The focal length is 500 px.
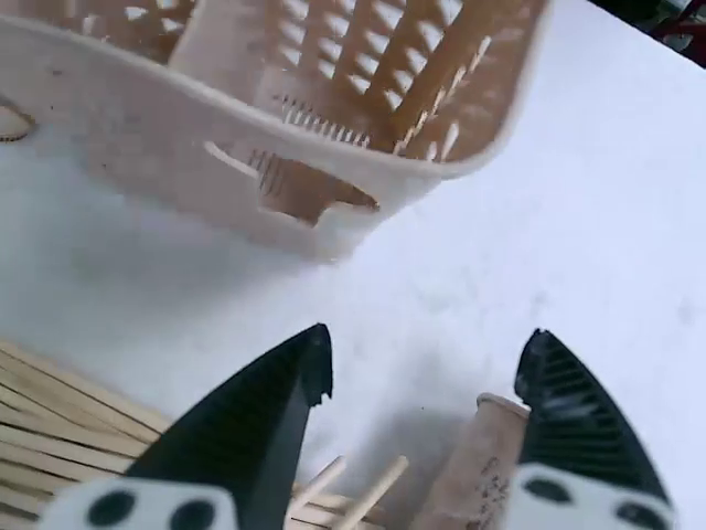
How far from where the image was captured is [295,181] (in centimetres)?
26.2

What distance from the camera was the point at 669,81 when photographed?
13.88 inches

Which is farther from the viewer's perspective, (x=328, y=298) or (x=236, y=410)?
(x=328, y=298)

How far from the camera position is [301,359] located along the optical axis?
0.118m

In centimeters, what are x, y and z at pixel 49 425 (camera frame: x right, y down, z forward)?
(-12.3, 6.9, 20.8)

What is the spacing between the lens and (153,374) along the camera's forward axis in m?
0.233

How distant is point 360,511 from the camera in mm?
205

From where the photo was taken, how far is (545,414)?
95mm

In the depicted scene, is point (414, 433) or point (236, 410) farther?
point (414, 433)

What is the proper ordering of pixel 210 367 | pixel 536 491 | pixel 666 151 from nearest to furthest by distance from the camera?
pixel 536 491 → pixel 210 367 → pixel 666 151

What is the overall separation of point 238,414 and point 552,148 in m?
0.286

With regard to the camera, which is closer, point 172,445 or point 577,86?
point 172,445

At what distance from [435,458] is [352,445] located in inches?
1.64

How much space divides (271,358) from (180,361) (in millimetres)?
137

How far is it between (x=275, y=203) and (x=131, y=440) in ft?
0.415

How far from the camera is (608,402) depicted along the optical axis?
9.8 cm

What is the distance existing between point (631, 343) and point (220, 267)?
23.2 cm

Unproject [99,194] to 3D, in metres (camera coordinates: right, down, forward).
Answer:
(-0.126, -0.032, 0.257)

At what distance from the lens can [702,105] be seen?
0.352 meters

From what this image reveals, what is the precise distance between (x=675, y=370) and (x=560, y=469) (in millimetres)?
257

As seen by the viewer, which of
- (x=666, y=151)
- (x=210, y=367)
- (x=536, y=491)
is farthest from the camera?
(x=666, y=151)

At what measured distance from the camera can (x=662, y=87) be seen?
350mm

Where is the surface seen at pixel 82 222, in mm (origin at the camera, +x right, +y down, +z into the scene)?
(-133, -18, 253)
